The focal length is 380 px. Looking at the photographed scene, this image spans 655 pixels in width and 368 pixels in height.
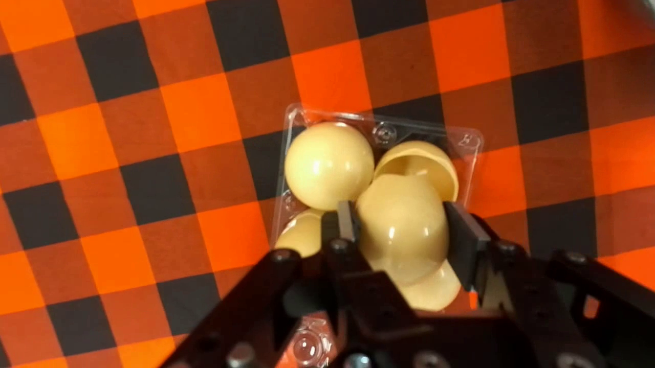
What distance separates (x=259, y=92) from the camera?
22.3 centimetres

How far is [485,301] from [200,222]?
0.586 ft

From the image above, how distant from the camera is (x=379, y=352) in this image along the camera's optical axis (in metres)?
0.080

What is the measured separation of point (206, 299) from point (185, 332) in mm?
31

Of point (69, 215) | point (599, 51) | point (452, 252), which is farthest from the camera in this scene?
point (69, 215)

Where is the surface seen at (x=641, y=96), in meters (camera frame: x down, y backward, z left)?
(-0.050, -0.214, -0.178)

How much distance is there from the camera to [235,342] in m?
0.085

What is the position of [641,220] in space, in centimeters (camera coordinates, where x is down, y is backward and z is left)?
(2.1, -22.8, -19.0)

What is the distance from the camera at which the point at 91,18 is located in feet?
0.717

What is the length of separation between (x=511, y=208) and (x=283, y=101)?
153 millimetres

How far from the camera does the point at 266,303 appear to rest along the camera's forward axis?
9.7cm

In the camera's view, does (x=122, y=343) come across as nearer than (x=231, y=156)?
No

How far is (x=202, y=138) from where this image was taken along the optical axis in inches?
9.05

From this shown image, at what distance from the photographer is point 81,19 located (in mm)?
219

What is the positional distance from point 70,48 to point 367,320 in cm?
23.9

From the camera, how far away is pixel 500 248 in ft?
0.414

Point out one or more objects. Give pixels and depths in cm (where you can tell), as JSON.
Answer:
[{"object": "pale eggshell", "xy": [404, 240], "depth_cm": 14.6}, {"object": "clear egg carton", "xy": [466, 140]}]

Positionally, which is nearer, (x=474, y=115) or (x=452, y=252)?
(x=452, y=252)
